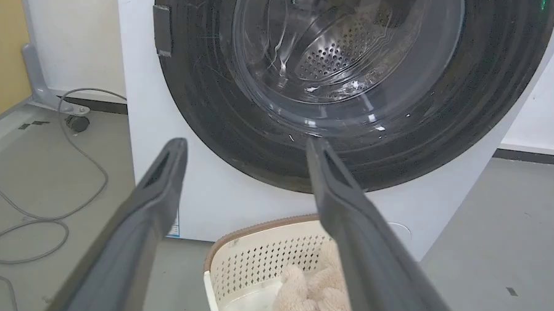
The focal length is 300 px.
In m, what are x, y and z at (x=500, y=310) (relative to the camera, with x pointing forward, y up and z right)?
(0.692, -0.332, 0.479)

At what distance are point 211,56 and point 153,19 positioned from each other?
0.09 metres

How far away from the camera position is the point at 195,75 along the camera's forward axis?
40.7 cm

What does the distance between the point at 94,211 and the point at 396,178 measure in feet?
2.23

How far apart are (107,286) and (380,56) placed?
0.50 meters

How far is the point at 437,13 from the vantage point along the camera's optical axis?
42.2 centimetres

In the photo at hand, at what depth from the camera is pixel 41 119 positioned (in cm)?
99.0

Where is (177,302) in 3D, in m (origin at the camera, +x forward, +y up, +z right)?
(0.588, -0.282, -0.192)

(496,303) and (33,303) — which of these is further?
(496,303)

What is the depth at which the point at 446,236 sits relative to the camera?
0.84 metres

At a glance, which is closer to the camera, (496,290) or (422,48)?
(422,48)

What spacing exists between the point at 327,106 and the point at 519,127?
3.248 ft

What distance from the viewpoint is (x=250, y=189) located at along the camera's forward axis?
22.48 inches

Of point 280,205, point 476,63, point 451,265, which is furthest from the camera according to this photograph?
point 451,265

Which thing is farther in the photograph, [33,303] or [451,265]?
[451,265]

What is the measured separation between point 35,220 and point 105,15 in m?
0.64

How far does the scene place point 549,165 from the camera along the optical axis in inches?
48.39

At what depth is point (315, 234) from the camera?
2.028 feet

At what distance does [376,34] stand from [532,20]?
7.35 inches

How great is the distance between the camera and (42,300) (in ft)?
1.76

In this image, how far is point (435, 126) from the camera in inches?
18.37

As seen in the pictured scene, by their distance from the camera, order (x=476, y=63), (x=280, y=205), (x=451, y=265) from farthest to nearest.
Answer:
(x=451, y=265) > (x=280, y=205) > (x=476, y=63)

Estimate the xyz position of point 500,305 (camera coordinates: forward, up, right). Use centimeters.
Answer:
(70.1, -32.7, 48.5)
